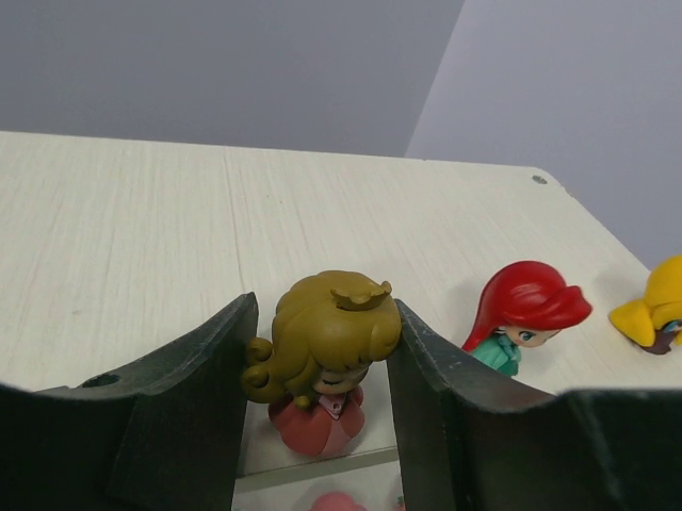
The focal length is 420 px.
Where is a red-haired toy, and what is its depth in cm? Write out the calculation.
Pixel: (526, 306)
Edge pixels: (490, 279), (542, 344)
Apparent size = √((542 - 490)² + (344 - 279)²) = 83 px
True size ≈ 3.2 cm
Depth = focal length · true size / apparent size = 420 · 3.2 / 83 = 16.2 cm
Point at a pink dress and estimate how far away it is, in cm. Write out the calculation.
Pixel: (321, 430)
Edge pixels: (278, 430), (364, 418)
Apparent size = √((364 - 278)² + (430 - 418)²) = 87 px
True size ≈ 2.7 cm
Depth = focal length · true size / apparent size = 420 · 2.7 / 87 = 13.0 cm
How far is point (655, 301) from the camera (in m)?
0.20
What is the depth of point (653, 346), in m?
0.21
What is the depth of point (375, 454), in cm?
14.6
